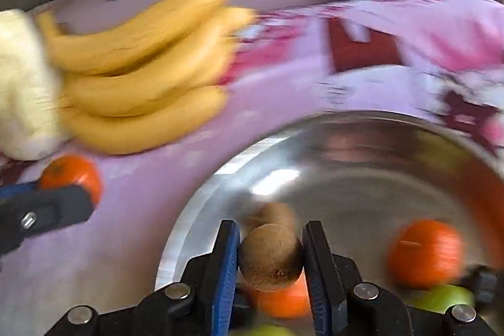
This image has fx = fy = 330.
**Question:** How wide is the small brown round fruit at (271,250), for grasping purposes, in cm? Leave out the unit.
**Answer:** 2.3

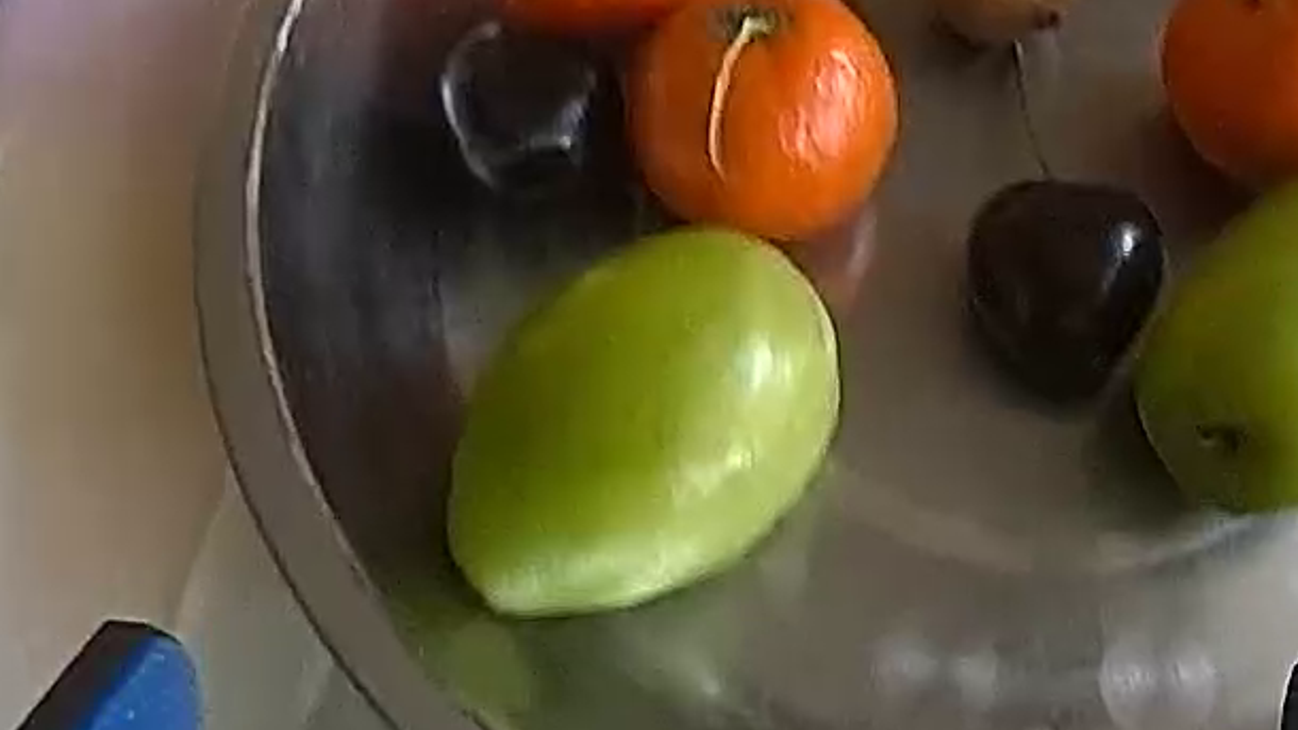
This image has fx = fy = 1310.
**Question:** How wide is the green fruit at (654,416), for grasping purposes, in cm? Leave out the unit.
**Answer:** 5.4

